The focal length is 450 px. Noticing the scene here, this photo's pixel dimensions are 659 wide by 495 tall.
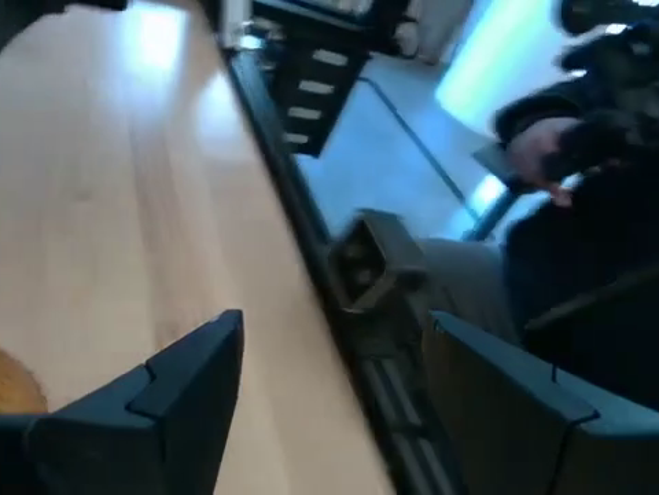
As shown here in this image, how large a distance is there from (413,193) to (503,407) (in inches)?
86.58

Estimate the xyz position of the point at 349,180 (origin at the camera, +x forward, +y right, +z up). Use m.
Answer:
(2.039, 0.085, 0.301)

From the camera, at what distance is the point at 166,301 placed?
22.0 cm

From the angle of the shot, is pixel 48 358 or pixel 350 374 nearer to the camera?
pixel 48 358

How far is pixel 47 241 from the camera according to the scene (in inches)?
8.34

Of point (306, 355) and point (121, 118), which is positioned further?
point (121, 118)

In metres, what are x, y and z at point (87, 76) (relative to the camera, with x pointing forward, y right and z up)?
(0.320, -0.183, 0.129)

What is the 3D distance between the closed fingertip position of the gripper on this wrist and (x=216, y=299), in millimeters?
139

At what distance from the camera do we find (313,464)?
0.20m

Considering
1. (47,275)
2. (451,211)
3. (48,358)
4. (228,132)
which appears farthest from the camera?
(451,211)

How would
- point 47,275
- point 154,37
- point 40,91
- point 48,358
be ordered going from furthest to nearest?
point 154,37 → point 40,91 → point 47,275 → point 48,358

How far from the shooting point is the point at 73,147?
0.26m

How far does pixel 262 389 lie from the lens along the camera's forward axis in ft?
0.69

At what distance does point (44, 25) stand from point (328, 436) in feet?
1.24

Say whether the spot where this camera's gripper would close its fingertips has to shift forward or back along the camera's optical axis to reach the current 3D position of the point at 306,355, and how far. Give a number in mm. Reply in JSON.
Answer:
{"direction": "forward", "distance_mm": 125}

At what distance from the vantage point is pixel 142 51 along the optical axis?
1.241ft

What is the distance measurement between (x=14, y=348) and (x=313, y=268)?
0.541 feet

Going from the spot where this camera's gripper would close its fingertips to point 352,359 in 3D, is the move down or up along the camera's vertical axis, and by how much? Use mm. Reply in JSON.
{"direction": "down", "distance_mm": 42}

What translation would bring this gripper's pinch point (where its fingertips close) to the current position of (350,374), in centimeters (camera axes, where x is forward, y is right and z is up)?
(13.0, 1.0, -4.8)

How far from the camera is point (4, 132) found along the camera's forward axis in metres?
0.25

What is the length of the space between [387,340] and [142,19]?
38.5 centimetres

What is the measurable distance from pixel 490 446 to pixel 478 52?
11.779ft

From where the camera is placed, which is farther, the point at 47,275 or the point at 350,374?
the point at 350,374

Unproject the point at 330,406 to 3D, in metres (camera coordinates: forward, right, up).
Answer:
(0.221, 0.000, -0.079)

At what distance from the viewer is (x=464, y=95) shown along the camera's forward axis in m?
3.33

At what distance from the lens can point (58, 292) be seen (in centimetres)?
19.7

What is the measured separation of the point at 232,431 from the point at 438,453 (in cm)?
10.6
